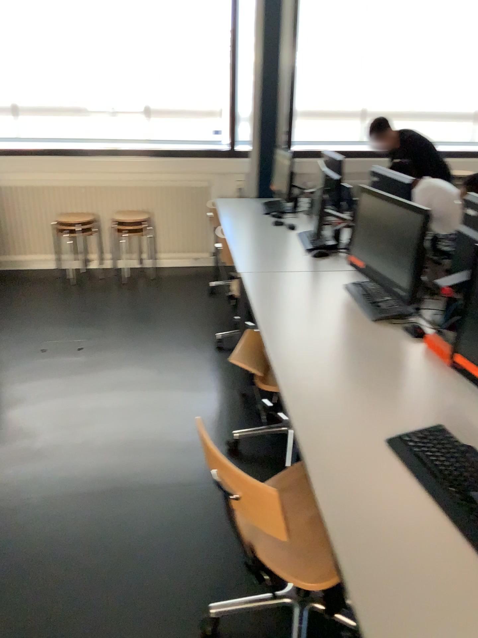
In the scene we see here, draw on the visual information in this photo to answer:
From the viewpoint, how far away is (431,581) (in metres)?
1.02

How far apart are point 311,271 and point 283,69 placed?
2.50 metres

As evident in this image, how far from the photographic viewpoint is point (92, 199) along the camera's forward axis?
16.0 feet

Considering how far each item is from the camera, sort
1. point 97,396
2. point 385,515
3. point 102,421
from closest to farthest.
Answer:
point 385,515, point 102,421, point 97,396

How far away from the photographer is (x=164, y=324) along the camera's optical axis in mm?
3955

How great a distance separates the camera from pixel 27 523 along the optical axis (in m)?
2.10

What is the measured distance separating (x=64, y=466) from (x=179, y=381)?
0.92 metres

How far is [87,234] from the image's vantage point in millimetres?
4816

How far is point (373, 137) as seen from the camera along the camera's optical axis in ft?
14.5

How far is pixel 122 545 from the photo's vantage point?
2.00 meters

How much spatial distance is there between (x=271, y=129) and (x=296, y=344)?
3.22m

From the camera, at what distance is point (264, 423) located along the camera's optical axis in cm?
278

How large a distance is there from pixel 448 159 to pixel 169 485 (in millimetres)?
3468

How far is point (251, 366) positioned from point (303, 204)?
222 cm

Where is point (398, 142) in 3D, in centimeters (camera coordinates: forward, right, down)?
(426, 129, -137)

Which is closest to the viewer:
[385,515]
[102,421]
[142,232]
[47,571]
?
[385,515]

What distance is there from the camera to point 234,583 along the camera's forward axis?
1853 millimetres

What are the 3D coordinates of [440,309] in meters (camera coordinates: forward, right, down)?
(2.27, 0.87, -0.01)

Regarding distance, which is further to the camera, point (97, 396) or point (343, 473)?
point (97, 396)

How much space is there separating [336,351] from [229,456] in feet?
2.98

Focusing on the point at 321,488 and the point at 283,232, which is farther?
the point at 283,232

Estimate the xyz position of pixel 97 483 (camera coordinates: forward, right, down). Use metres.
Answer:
(2.32, -0.62, 0.75)

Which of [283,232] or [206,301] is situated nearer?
[283,232]
